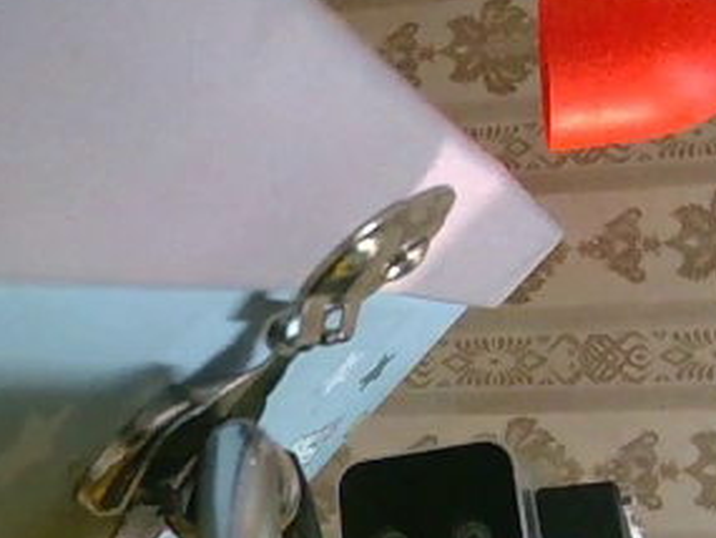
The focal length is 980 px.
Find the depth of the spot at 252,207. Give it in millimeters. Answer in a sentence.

In camera coordinates, the spot at 252,207 has a depth of 67 mm.

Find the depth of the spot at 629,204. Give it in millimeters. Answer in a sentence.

In camera coordinates, the spot at 629,204 has a depth of 647 mm.

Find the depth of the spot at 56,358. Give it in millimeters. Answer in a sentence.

In camera coordinates, the spot at 56,358 has a depth of 62 mm.

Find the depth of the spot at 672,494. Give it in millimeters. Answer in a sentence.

In camera coordinates, the spot at 672,494 has a depth of 622 mm.

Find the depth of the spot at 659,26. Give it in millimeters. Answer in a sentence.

In camera coordinates, the spot at 659,26 has a depth of 467 mm.

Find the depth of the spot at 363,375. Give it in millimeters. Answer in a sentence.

In camera coordinates, the spot at 363,375 has a depth of 124 mm.

